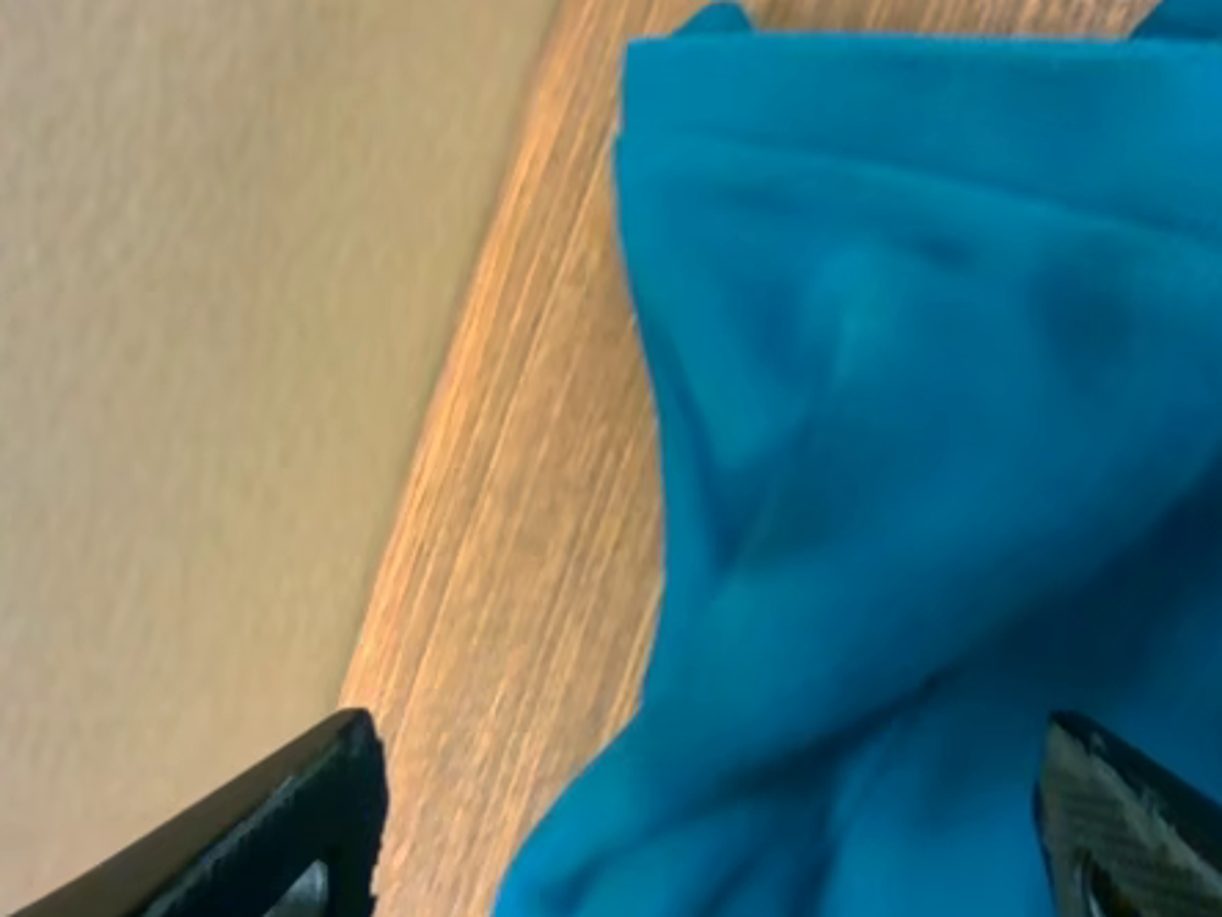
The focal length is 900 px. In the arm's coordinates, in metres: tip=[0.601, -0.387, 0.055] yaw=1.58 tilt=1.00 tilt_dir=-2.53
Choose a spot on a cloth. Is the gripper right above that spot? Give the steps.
Cloth: pixel (1121, 367)
Going straight down, the gripper lands at: (934, 747)
Gap right in the image ≈ 0.037 m
Gap up in the image ≈ 0.045 m
Image right, in the arm's axes = (cos(yaw), sin(yaw)) = (cos(1.58), sin(1.58)) = (-0.009, 1.000)
Image up, in the arm's axes = (-sin(yaw), cos(yaw)) = (-1.000, -0.009)
Move = gap right × image right + gap up × image up = 0.037 × (-0.009, 1.000) + 0.045 × (-1.000, -0.009) = (-0.045, 0.037) m
New position = tip + move = (0.601, -0.387) + (-0.045, 0.037) = (0.556, -0.350) m
Distance to move = √((-0.045)² + 0.037²) = 0.058 m
Lined up (within 0.02 m)? 0.058 ≥ 0.02, so no
